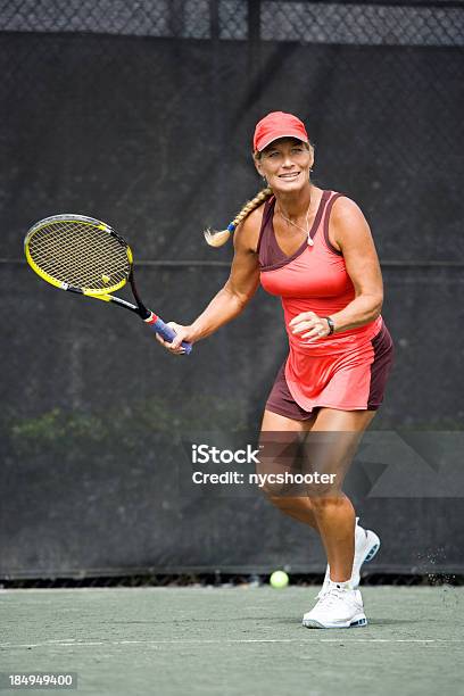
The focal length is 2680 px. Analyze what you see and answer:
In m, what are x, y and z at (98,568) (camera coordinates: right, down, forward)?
(-0.50, 0.83, 10.06)

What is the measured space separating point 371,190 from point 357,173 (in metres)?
0.09

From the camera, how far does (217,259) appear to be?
9.98 m

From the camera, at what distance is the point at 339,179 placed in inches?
396

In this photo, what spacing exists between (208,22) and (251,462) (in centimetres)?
164

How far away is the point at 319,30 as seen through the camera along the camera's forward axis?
396 inches

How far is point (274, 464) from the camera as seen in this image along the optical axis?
8.09 m

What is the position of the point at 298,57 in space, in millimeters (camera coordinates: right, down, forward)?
(250, -1090, 10047)

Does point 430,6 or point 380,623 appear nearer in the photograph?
point 380,623

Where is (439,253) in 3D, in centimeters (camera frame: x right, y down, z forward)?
(78, -36, 1010)

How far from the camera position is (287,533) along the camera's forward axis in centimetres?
1014

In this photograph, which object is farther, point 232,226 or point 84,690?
point 232,226

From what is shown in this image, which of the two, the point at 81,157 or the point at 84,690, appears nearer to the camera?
the point at 84,690

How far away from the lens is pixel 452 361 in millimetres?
10125

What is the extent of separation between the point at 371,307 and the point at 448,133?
277 centimetres

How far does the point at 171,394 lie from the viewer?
9.95 metres

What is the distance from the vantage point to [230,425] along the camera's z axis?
32.7 feet

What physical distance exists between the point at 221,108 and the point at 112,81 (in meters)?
0.43

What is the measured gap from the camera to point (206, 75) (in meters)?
9.98

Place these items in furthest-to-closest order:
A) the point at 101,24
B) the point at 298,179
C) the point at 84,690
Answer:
the point at 101,24, the point at 298,179, the point at 84,690

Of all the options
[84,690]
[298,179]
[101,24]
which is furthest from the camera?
[101,24]

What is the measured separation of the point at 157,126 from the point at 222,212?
399 millimetres

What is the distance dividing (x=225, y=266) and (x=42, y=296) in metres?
0.69
